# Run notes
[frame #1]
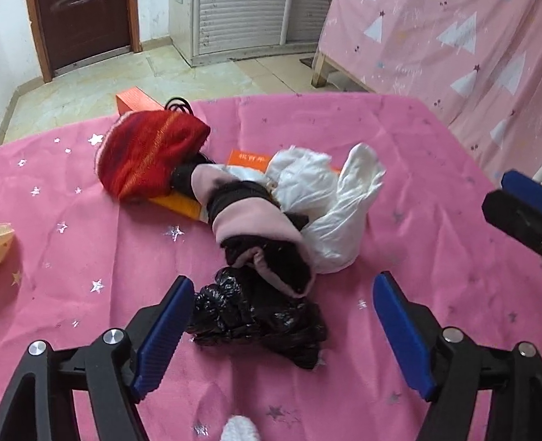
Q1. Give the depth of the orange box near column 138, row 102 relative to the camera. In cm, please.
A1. Looks like 21.8 centimetres.

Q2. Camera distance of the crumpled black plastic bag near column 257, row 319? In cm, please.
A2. 12.6 centimetres.

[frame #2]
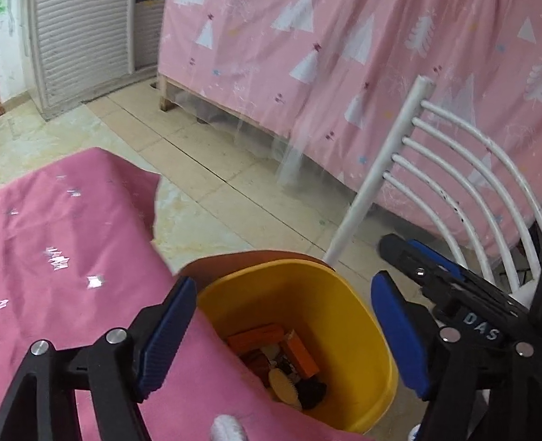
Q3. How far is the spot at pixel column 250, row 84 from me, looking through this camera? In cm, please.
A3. Maybe 119.0 centimetres.

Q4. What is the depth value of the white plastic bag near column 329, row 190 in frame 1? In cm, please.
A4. About 14.8 centimetres.

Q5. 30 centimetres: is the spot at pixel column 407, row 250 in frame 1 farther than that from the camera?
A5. no

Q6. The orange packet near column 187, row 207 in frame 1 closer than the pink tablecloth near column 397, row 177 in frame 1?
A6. yes

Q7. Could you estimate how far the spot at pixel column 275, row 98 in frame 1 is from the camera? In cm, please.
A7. The depth is 28.2 centimetres.

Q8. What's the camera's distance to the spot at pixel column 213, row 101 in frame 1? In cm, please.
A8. About 26.6 centimetres from the camera.

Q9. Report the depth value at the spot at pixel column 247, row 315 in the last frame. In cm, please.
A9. Roughly 40.7 centimetres.

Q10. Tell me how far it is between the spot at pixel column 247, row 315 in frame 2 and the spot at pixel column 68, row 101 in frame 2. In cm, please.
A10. Looks like 200.1 centimetres.

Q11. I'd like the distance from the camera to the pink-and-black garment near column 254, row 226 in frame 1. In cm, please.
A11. It's roughly 12.6 centimetres from the lens.

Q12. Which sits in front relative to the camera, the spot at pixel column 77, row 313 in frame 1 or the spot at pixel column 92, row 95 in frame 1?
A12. Should be the spot at pixel column 77, row 313 in frame 1.

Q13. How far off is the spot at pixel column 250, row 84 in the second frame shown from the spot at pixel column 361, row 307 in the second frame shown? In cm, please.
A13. Close to 114.3 centimetres.

